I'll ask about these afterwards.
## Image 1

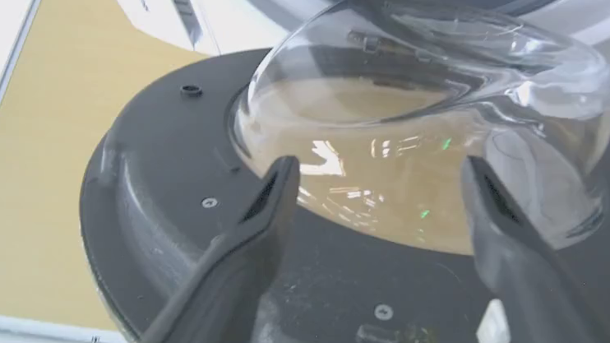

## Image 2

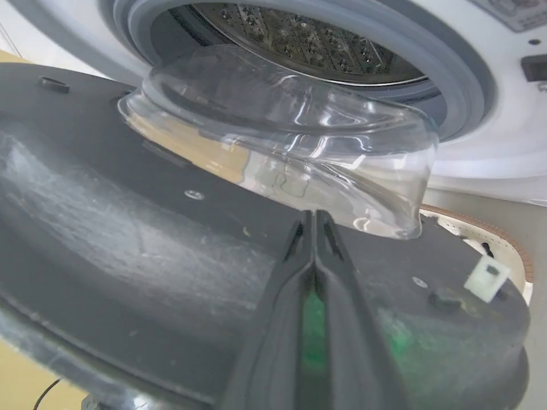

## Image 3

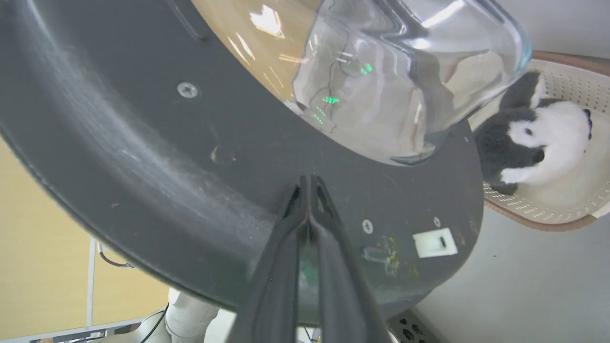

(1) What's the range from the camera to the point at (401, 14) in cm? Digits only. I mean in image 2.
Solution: 12.9
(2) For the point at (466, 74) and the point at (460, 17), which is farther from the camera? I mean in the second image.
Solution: point at (466, 74)
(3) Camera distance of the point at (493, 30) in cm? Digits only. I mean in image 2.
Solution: 11.6
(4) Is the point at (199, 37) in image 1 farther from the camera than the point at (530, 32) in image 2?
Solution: yes
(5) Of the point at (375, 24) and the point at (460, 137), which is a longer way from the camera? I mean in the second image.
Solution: point at (460, 137)
